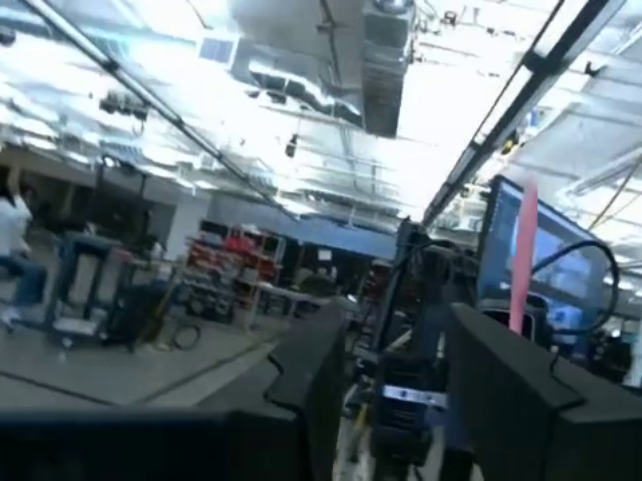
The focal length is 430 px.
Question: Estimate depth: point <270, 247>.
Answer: The depth is 5.26 meters.

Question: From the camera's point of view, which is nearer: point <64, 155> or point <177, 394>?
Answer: point <177, 394>

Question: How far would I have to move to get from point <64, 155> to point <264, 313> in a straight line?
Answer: It comes to 2.87 meters.

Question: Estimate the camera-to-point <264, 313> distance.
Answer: Maybe 5.25 meters.

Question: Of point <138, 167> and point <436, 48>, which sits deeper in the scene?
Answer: It would be point <138, 167>.

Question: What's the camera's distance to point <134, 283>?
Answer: About 4.38 meters from the camera.

